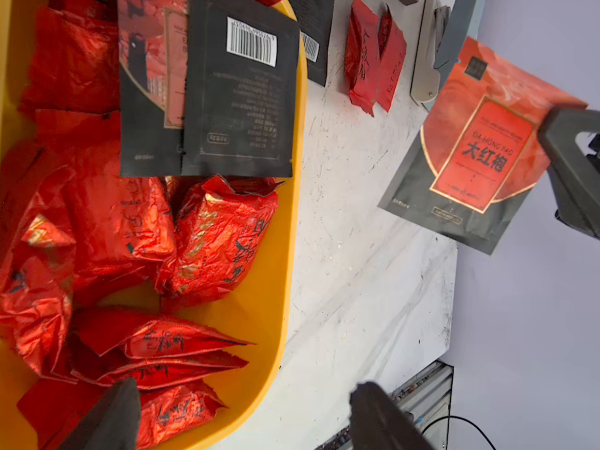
How far must you still advance to be level with the red foil sachet located at (225, 215)? No need to be exact. Say it as you would aloud.
Answer: four inches
I'm aiming for the red foil sachet located at (225, 215): left or right from here?
Answer: left
